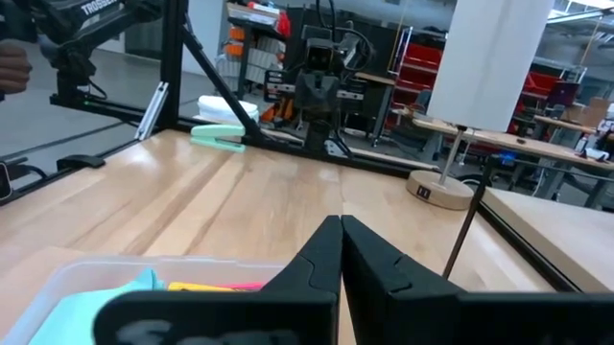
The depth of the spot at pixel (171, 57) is 0.68 metres.
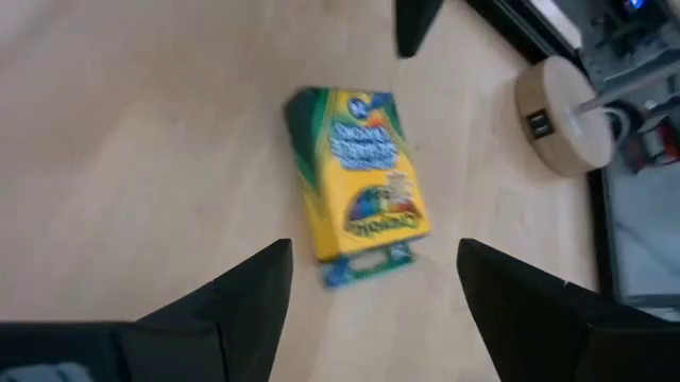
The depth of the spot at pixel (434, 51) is 0.32 metres.
